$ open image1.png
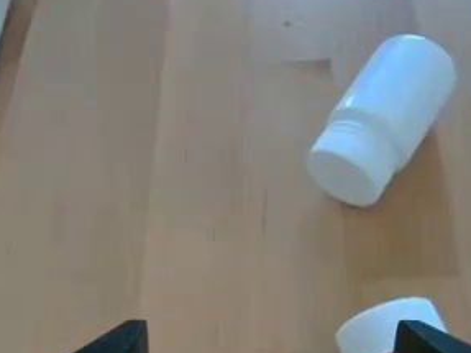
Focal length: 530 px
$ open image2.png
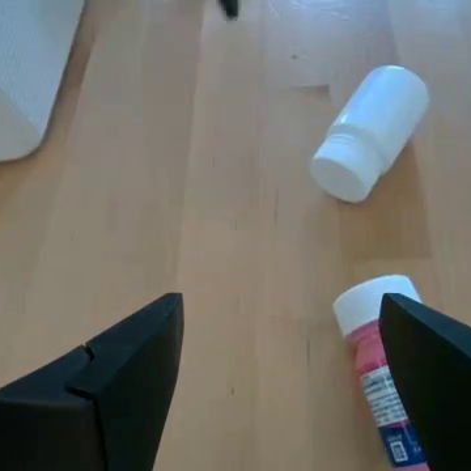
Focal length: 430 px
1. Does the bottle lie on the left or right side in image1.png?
right
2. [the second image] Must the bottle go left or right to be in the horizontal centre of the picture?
left
